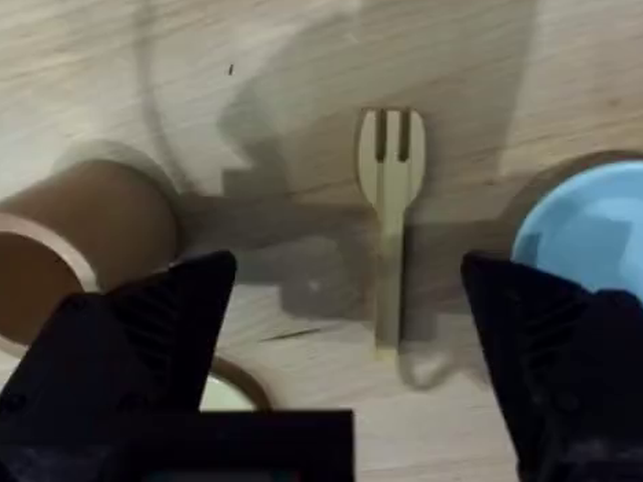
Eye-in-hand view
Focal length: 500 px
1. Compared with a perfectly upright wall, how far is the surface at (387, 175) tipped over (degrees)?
81
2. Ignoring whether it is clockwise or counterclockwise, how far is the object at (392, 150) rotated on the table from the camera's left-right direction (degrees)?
86
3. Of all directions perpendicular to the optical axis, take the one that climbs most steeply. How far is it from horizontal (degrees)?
27
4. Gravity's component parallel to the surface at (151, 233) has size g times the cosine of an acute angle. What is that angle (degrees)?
2
